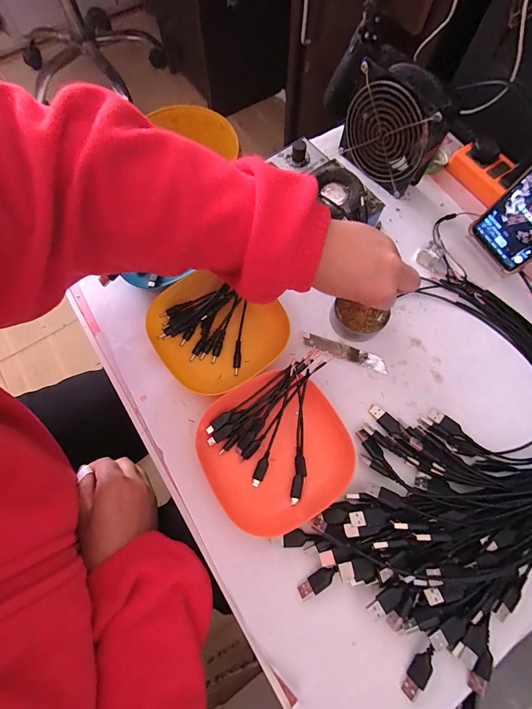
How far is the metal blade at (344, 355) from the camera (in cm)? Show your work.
Edge pixels: (302, 339), (385, 366)
True size ≈ 10.2 cm
Size in the image = √((385 - 302)² + (366 - 339)²) = 87 px
Focal length ≈ 320 px
Depth = focal length · true size / size in the image = 320 · 10.2 / 87 = 37.5 cm
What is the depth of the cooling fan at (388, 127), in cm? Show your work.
Edge pixels: (415, 63), (379, 184)
True size ≈ 15.8 cm
Size in the image = √((415 - 379)² + (184 - 63)²) = 126 px
Depth = focal length · true size / size in the image = 320 · 15.8 / 126 = 40.1 cm
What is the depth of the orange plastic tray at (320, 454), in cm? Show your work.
Edge pixels: (236, 387), (315, 518)
True size ≈ 15.3 cm
Size in the image = √((315 - 236)² + (518 - 387)²) = 153 px
Depth = focal length · true size / size in the image = 320 · 15.3 / 153 = 32.0 cm
